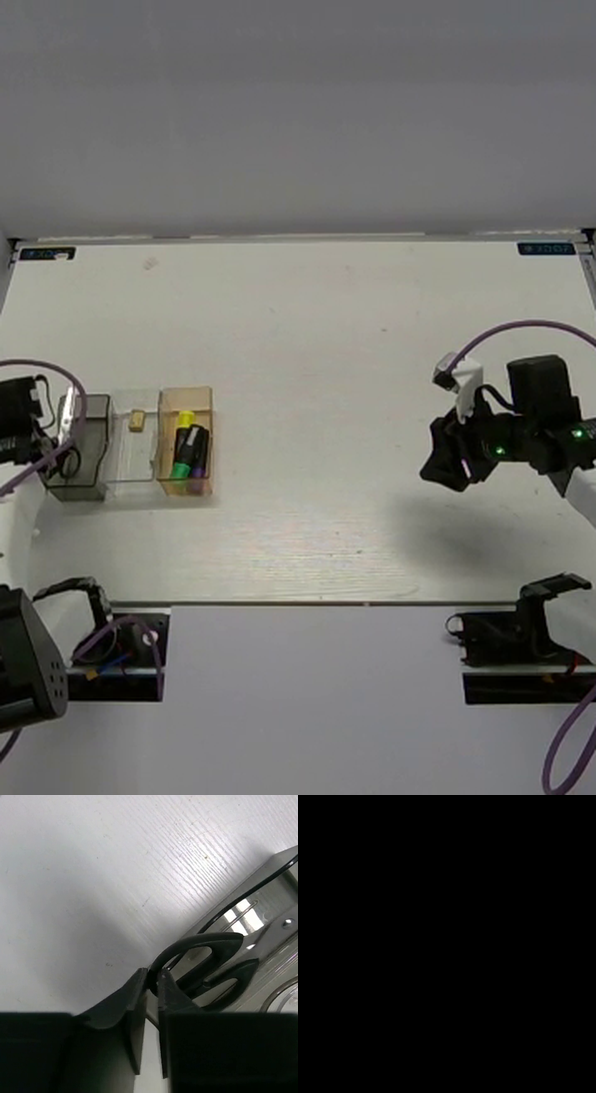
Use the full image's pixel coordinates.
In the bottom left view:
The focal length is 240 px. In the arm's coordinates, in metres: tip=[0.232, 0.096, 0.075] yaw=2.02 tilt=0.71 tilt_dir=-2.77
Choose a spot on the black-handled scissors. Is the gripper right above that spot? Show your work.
Black-handled scissors: pixel (216, 963)
Spot straight below the gripper: (151, 951)
Error right in the picture ~ 0.040 m
Error up in the picture ~ 0.005 m (as if seen from straight overhead; perspective puts the point's pixel below the landing spot)
Picture right, in the arm's axes = (cos(yaw), sin(yaw)) = (cos(2.02), sin(2.02)) = (-0.434, 0.901)
Picture up, in the arm's axes = (-sin(yaw), cos(yaw)) = (-0.901, -0.434)
Move = error right * picture right + error up * picture up = 0.040 * (-0.434, 0.901) + 0.005 * (-0.901, -0.434) = (-0.022, 0.034) m
Target = tip + move = (0.232, 0.096) + (-0.022, 0.034) = (0.210, 0.130) m
Distance to move = sqrt((-0.022)**2 + 0.034**2) = 0.040 m
Lined up (within 0.02 m)? 0.040 >= 0.02, so no
